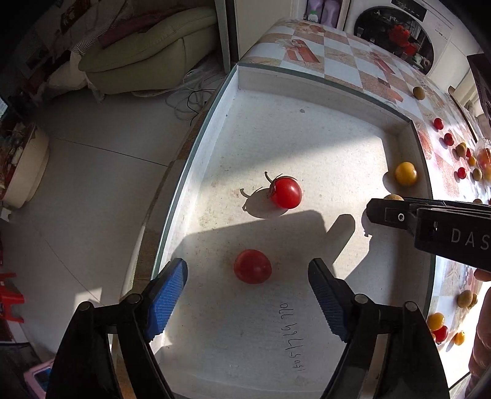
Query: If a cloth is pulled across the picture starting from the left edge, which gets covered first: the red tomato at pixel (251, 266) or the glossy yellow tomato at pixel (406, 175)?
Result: the red tomato
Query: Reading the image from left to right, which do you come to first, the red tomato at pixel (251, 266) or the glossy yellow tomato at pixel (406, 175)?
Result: the red tomato
